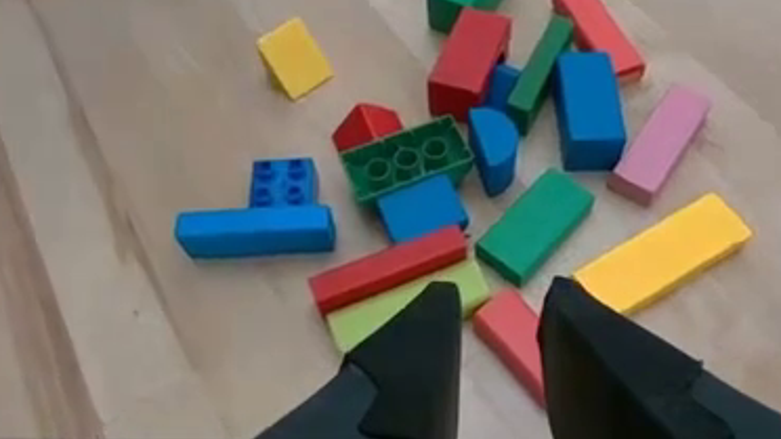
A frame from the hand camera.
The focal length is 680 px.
the loose blocks at <481, 162> offset from the fingertips along pointing direction ... 9.3 inches.
